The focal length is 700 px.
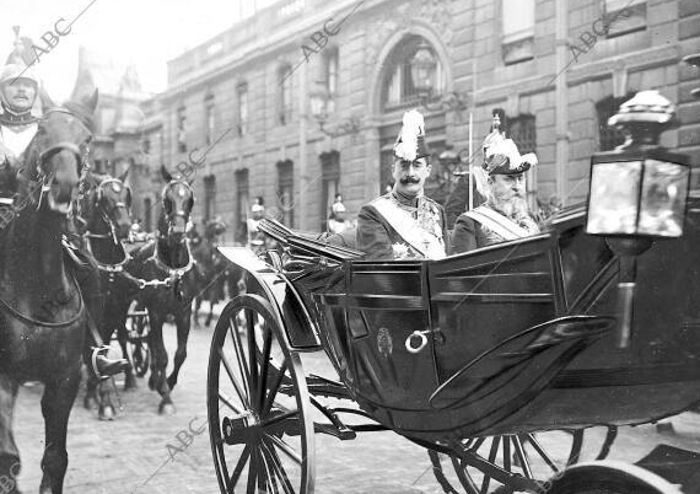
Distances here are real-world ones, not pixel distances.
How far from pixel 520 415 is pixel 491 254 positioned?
1.59ft

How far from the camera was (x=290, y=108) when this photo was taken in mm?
4749

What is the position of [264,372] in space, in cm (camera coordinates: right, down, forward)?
(-39, 57, 320)

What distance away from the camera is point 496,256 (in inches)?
81.6

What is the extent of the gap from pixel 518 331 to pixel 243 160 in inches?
130

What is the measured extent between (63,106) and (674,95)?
2.79m

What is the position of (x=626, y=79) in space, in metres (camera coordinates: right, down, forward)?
(0.86, -0.52, 2.16)

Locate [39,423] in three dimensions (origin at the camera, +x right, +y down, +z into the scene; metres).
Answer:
(-1.96, 1.11, 4.49)

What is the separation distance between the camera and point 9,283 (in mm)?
3530

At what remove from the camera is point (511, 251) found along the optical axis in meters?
2.02

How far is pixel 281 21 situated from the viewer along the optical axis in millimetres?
4572

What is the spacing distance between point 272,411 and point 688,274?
202 centimetres

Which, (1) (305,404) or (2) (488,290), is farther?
(1) (305,404)

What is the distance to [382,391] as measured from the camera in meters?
2.60

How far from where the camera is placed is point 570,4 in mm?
2645

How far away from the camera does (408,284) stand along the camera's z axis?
242cm

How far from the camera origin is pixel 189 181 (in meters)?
5.33

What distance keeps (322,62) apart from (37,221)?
6.55ft

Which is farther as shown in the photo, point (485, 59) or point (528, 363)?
point (485, 59)

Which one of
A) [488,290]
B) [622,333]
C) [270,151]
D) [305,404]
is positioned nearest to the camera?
[622,333]

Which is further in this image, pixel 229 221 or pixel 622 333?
pixel 229 221

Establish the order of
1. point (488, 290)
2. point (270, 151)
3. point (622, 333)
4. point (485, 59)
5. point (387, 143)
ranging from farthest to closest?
1. point (270, 151)
2. point (387, 143)
3. point (485, 59)
4. point (488, 290)
5. point (622, 333)

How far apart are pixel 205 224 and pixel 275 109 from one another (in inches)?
55.2
